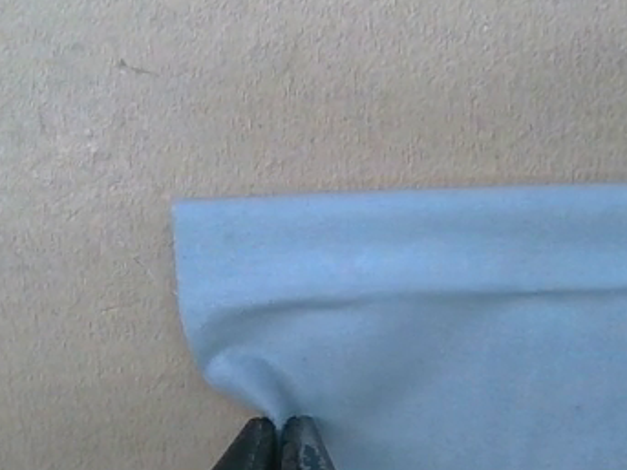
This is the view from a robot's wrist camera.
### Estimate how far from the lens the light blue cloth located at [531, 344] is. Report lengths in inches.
Roughly 5.8 inches.

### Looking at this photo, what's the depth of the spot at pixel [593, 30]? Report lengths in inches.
Approximately 5.6 inches.

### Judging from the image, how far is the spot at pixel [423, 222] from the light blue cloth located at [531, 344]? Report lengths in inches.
My estimate is 1.4 inches.

